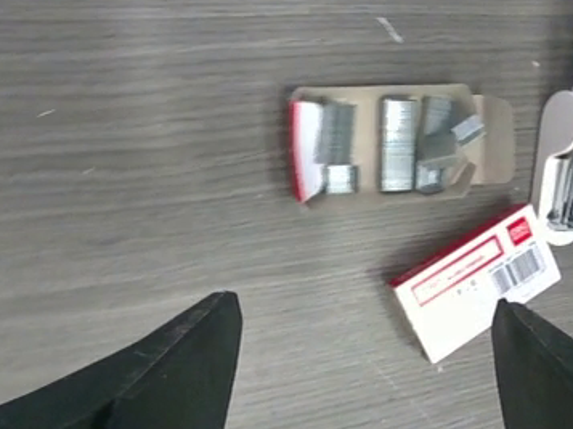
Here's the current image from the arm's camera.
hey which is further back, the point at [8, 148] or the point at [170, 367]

The point at [8, 148].

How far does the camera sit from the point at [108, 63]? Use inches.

8.5in.

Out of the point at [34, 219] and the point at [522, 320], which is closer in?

The point at [522, 320].

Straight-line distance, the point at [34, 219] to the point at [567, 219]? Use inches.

8.1in.

